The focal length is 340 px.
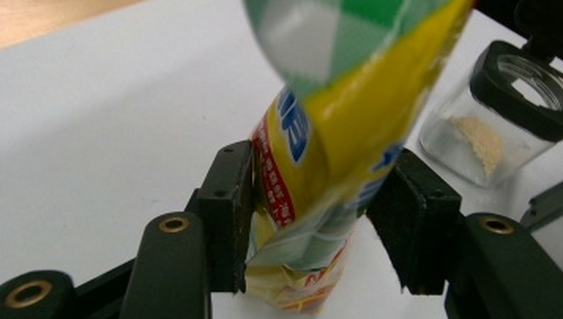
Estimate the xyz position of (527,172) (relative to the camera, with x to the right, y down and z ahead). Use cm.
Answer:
(22.6, 1.2, 31.4)

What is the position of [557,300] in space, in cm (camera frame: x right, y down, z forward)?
(4.2, 2.2, 5.2)

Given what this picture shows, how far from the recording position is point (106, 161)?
210mm

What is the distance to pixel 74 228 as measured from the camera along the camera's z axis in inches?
7.19

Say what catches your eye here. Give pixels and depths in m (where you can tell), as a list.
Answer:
- jar [495, 117]: 0.234 m
- pouch [322, 157]

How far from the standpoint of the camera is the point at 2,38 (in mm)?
266

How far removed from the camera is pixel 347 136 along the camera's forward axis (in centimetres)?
7.1

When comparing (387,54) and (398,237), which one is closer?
(387,54)

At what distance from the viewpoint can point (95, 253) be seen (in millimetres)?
178

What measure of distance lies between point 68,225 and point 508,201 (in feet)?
1.057

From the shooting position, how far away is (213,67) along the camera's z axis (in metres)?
0.285

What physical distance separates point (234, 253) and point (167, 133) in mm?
175

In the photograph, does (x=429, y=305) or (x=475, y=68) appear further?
(x=475, y=68)

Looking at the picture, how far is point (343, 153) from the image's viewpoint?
0.073 meters

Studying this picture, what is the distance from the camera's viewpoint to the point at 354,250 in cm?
22.1

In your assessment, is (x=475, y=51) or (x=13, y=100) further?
(x=475, y=51)

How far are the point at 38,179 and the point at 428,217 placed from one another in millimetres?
207

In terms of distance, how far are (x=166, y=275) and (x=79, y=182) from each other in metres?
0.171
